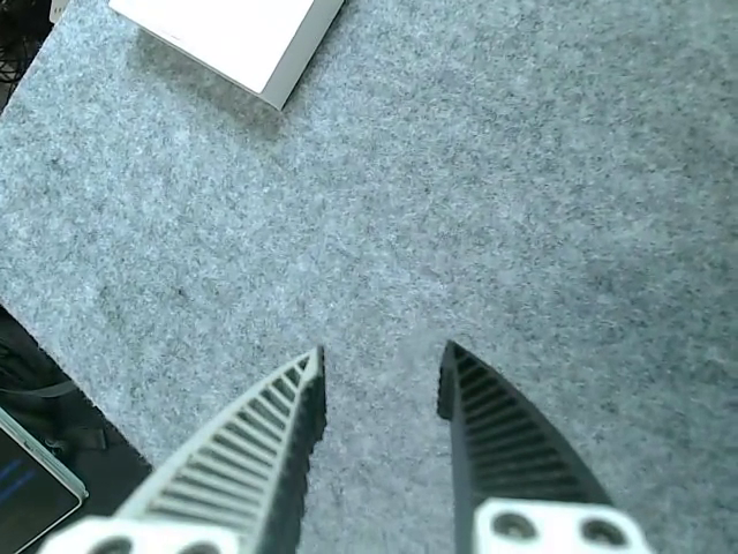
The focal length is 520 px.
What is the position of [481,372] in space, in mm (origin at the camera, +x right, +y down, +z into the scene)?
(26, 21, 116)

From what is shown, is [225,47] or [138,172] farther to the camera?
[138,172]

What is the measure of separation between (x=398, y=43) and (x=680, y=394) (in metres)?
0.186

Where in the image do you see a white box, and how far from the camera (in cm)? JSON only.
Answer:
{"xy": [232, 35], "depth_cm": 23.8}

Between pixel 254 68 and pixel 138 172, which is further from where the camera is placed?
pixel 138 172

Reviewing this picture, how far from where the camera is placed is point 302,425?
106 mm

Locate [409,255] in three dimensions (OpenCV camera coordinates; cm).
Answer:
(1.9, -1.0, 22.9)

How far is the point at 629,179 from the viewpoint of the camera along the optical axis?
205 millimetres

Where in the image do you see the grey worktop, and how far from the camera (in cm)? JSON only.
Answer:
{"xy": [519, 173], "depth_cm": 21.7}

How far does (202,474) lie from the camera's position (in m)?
0.088

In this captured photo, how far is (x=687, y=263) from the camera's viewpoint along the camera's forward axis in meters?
0.198

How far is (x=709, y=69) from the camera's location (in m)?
0.198

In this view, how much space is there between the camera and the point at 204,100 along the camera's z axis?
26.2 cm

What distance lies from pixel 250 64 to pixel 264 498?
20.2 cm

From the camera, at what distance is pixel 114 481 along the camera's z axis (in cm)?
61.6

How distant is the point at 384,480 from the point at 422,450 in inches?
0.86

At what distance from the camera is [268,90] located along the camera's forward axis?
235 millimetres

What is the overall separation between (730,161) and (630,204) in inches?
1.48

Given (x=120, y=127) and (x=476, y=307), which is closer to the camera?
(x=476, y=307)
